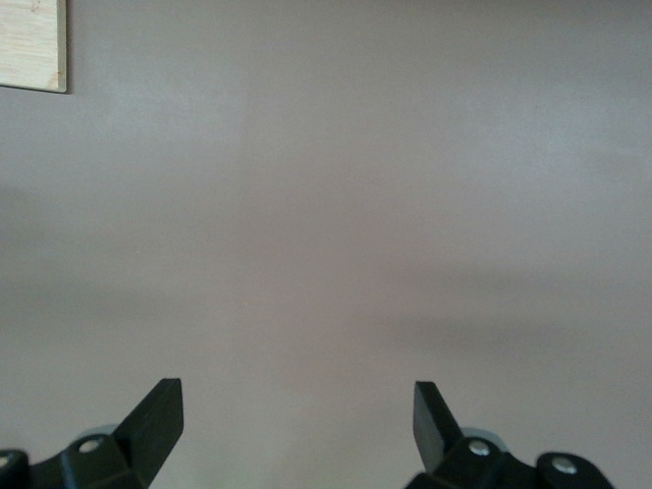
Q1. How far away from the viewer does the cutting board seen at x=32, y=42 sit?
a) 97.7 centimeters
b) 48.7 centimeters
A1. b

Q2. I'm trying to figure out if point x=504, y=436 or point x=138, y=157 is closer to the camera. Which?
a) point x=138, y=157
b) point x=504, y=436
A2. a

Q3. Please tell me the depth of point x=591, y=471 as seen from the camera.
a) 36.4 centimeters
b) 9.3 centimeters
c) 18.4 centimeters
A3. b

